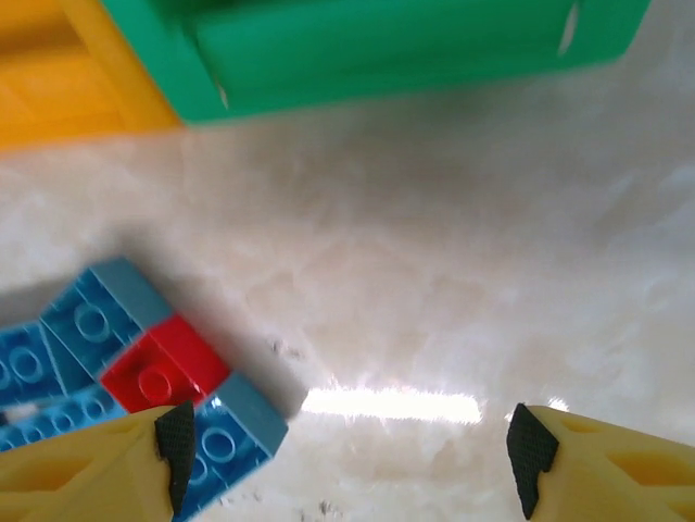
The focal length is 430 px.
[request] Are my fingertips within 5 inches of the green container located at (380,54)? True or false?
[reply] true
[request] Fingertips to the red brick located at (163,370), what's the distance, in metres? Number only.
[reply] 0.091
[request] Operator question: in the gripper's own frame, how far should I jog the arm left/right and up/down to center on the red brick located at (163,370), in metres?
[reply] left by 0.067 and down by 0.029
